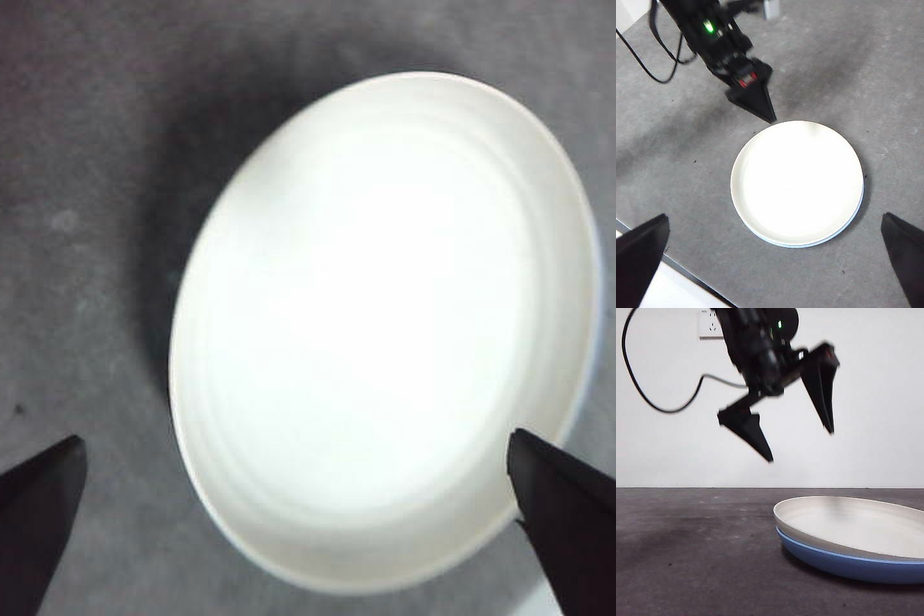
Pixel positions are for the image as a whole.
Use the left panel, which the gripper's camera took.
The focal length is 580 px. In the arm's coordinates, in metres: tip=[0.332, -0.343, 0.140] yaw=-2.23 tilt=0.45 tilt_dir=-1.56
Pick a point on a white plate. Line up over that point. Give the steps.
White plate: pixel (393, 310)
Where the gripper would land: (202, 364)
Gap right in the picture ≈ 0.085 m
Gap up in the picture ≈ 0.018 m
Picture right, in the arm's axes = (cos(yaw), sin(yaw)) = (cos(-2.23), sin(-2.23)) = (-0.612, -0.790)
Picture up, in the arm's axes = (-sin(yaw), cos(yaw)) = (0.790, -0.612)
Move = gap right * picture right + gap up * picture up = 0.085 * (-0.612, -0.790) + 0.018 * (0.790, -0.612) = (-0.038, -0.078) m
Goal = tip + move = (0.332, -0.343) + (-0.038, -0.078) = (0.294, -0.421) m
Length of the move = sqrt((-0.038)^2 + (-0.078)^2) = 0.087 m
Lined up already (within 0.02 m)? 0.087 >= 0.02, so no
